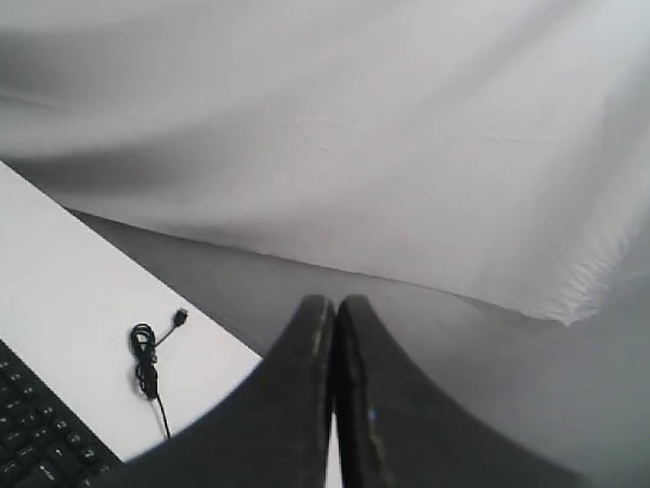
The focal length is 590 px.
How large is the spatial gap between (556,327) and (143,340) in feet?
1.86

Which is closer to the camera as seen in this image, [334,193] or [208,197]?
[334,193]

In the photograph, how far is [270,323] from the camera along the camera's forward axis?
1.04 metres

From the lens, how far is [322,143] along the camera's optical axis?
0.91 metres

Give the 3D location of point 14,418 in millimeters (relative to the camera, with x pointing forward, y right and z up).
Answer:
(540, -275, -154)

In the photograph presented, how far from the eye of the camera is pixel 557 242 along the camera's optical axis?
2.660 ft

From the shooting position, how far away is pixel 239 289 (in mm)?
1048

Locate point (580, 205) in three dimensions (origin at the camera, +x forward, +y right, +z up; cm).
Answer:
(78.8, 34.2, 5.2)

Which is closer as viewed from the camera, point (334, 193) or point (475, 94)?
point (475, 94)

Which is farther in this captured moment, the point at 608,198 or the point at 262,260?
the point at 262,260

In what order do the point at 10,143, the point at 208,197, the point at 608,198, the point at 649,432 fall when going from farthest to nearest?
the point at 10,143 → the point at 208,197 → the point at 649,432 → the point at 608,198

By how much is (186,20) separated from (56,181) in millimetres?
406

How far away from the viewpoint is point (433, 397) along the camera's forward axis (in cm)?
7.9

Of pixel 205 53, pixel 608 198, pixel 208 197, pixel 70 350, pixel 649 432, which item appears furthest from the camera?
pixel 208 197

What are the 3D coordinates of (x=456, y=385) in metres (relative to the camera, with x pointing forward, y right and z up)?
(0.942, 0.206, -0.222)

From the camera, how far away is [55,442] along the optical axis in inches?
21.26

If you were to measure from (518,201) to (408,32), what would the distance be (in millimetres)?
283

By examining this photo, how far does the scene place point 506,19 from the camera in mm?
765

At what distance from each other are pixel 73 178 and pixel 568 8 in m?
0.86

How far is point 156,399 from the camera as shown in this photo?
65.3 cm

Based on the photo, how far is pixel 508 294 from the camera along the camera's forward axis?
2.821ft

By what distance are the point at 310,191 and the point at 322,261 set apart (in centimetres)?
11.9

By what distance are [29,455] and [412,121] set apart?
2.026 ft
